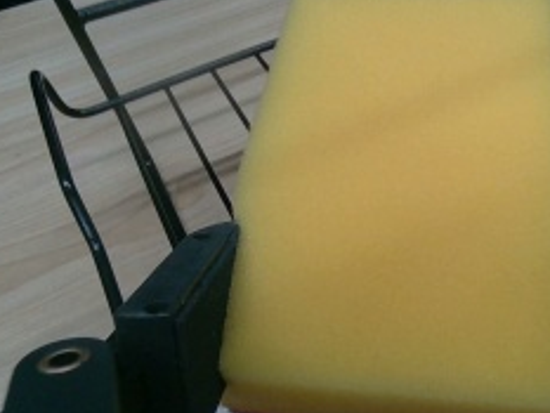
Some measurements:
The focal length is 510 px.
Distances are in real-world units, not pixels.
Measure the straight-line distance from the spot at pixel (x=501, y=57) to the spot at pixel (x=225, y=310). No need to be exact. Say it as you would aloud.
Answer:
Seven centimetres
Camera distance of the spot at pixel (x=83, y=312)? No need to be exact. Say it as you would aloud.
Answer:
Eighteen centimetres
Locate the sponge with one point.
Answer:
(x=421, y=194)
